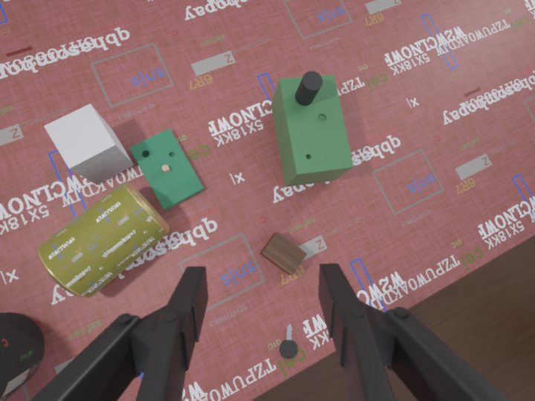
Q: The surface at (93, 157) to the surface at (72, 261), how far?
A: about 10.4 cm
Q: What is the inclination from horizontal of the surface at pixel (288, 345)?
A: about 0 degrees
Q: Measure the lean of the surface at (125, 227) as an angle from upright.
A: about 72 degrees
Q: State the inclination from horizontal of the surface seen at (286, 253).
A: about 0 degrees
